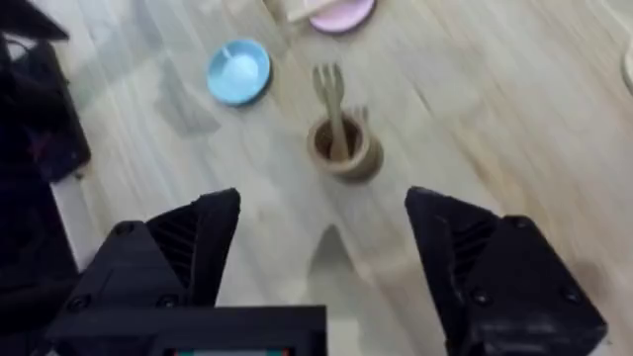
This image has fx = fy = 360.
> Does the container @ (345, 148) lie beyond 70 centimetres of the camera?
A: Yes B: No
B
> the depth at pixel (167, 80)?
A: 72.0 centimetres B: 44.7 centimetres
B
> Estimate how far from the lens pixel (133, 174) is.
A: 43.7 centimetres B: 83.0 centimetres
A
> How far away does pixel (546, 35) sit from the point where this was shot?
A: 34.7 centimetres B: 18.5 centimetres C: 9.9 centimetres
A
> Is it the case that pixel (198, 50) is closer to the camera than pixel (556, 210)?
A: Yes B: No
B
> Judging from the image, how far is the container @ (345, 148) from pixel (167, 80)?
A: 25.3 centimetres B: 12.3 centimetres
A
